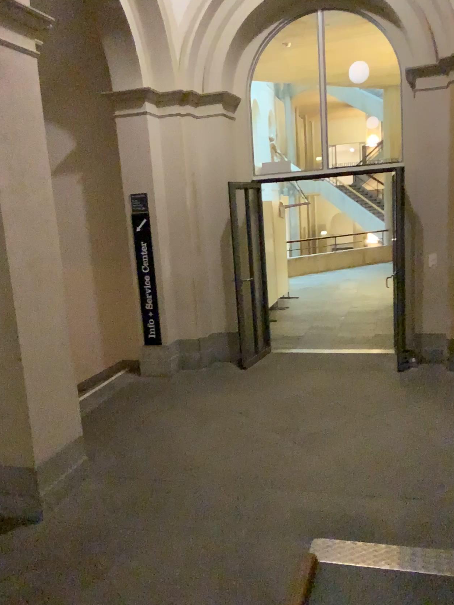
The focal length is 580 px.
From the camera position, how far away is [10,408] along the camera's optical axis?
3624mm

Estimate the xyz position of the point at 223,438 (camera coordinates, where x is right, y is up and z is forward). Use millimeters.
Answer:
(-31, -1101, 4655)

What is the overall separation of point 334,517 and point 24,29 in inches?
137

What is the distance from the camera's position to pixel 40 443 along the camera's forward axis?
12.0ft

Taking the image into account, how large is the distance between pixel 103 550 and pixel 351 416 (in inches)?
97.6

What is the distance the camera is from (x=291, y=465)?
13.5 feet

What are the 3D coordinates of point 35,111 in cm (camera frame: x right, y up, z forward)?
(-119, 118, 361)

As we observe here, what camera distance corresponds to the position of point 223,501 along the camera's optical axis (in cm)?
367

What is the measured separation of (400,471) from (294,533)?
1031mm

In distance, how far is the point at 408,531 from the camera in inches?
125

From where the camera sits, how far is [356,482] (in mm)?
3789

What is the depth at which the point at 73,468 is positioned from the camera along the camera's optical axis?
4.12 meters

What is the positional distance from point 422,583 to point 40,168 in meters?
3.15

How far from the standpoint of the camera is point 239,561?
3032 millimetres

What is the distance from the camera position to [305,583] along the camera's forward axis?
8.35ft

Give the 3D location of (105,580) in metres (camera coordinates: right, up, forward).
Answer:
(-0.62, -1.43, 2.95)
